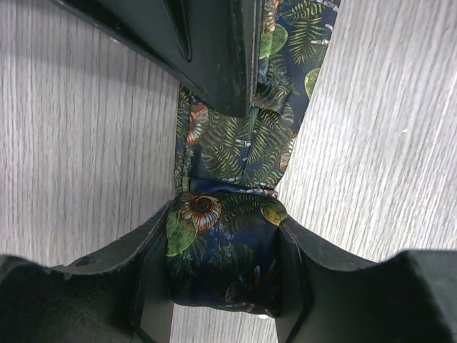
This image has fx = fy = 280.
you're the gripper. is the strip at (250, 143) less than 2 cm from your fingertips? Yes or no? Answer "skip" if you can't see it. no
